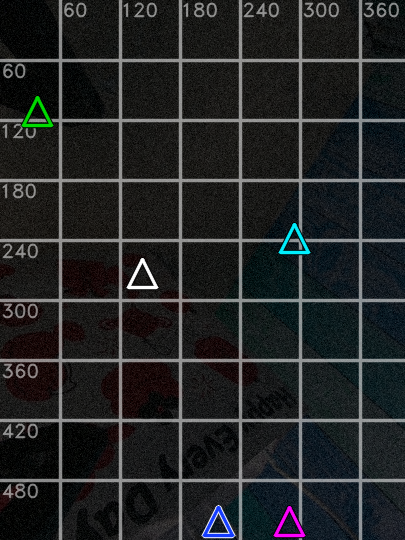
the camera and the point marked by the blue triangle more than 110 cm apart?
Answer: no
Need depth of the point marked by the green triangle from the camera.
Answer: About 8.9 cm.
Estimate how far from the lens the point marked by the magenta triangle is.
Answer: I'd estimate 55.6 cm.
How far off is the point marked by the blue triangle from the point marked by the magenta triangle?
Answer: Around 15.4 cm.
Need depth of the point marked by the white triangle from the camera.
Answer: About 36.5 cm.
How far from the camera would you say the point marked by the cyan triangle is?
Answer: It's 58.4 cm away.
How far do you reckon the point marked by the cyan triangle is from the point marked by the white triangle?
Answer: Roughly 32.3 cm in a straight line.
